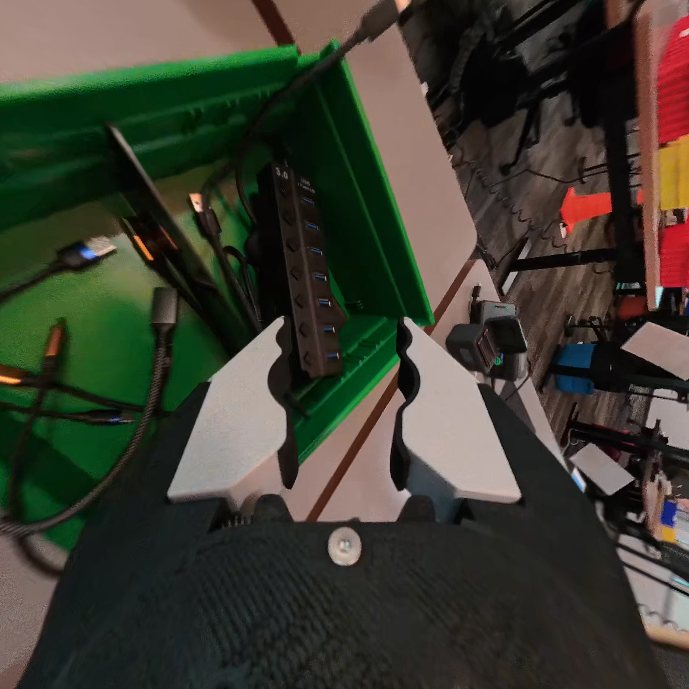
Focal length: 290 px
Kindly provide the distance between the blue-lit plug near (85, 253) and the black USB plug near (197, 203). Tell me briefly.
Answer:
About 0.084 meters apart.
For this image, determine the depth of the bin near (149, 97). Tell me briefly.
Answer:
0.137 meters.
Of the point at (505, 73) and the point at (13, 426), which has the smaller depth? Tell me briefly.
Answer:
The point at (13, 426) is the nearer one.
